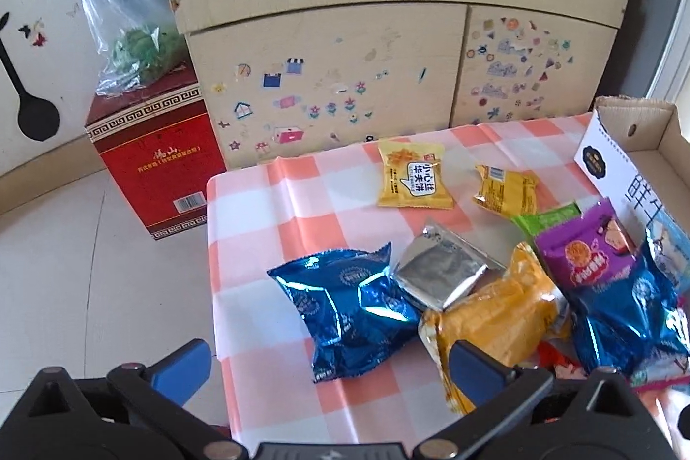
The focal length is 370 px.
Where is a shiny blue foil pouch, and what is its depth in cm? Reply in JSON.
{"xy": [349, 314], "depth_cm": 20.6}
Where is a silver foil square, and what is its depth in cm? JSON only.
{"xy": [442, 270], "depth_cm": 24.6}
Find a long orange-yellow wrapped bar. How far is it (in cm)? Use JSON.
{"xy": [488, 314], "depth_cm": 19.2}
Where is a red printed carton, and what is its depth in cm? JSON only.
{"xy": [157, 162], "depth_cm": 53.4}
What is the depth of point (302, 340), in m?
0.250
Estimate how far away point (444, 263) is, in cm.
24.8
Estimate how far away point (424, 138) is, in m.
0.386
